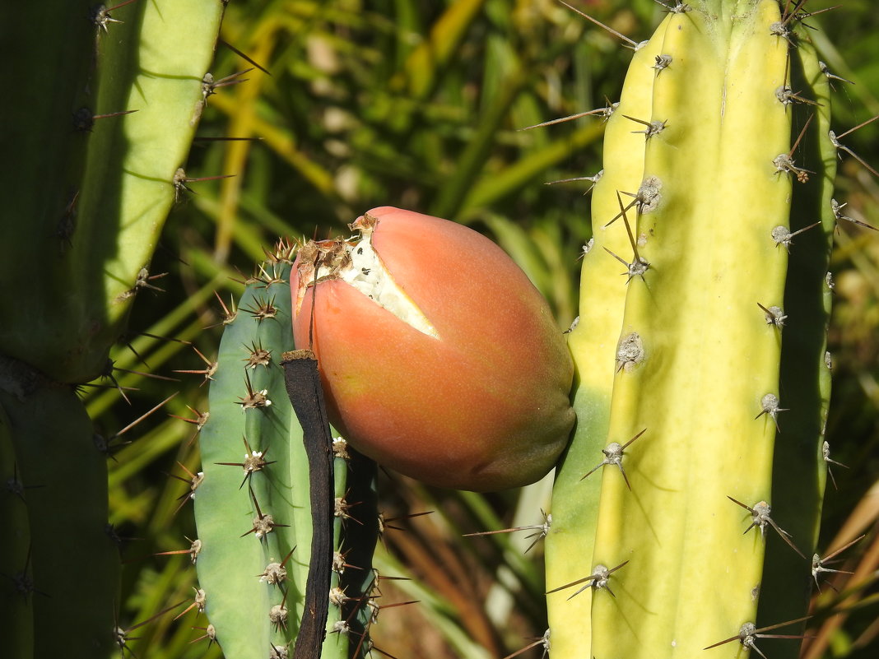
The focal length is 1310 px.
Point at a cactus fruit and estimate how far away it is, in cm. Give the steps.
Position in the image: (436, 351)
Edge pixels: (331, 241), (546, 470)
Size in the image = √((546 − 331)² + (470 − 241)²) = 314 px
Physical size ≈ 6.3 cm
Distance from the camera = focal length × physical size ÷ size in the image = 1310 × 6.3 ÷ 314 = 26.3 cm
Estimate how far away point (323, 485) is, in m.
0.25
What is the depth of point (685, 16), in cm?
27.4
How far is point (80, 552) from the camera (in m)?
0.29
